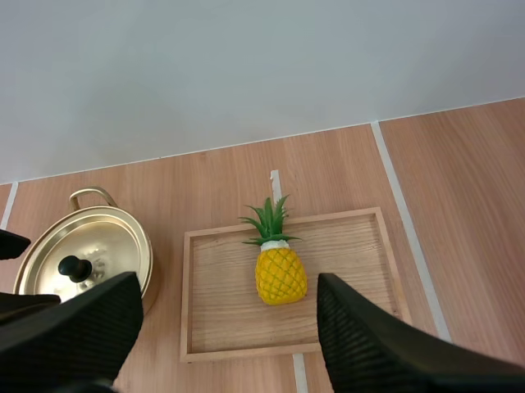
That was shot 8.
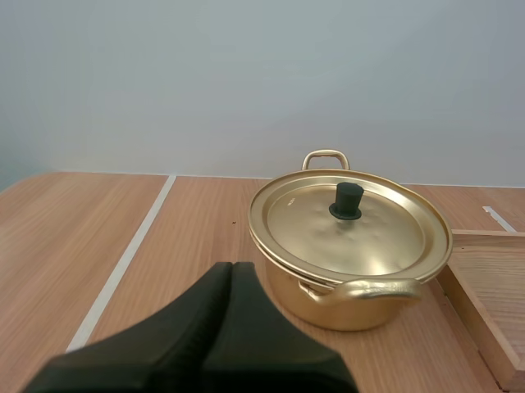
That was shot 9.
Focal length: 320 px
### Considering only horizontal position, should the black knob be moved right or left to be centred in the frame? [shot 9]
Left.

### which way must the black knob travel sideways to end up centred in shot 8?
Right.

